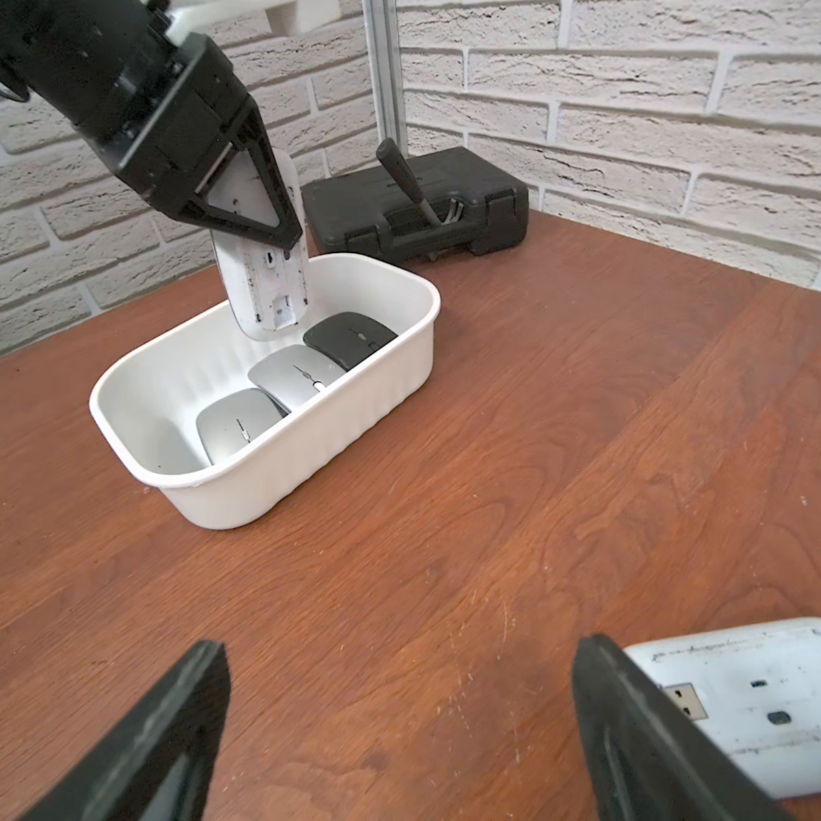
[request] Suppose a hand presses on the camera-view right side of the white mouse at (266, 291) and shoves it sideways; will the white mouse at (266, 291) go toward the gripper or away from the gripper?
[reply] away from the gripper
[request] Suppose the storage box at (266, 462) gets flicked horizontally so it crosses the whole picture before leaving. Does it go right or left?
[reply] right
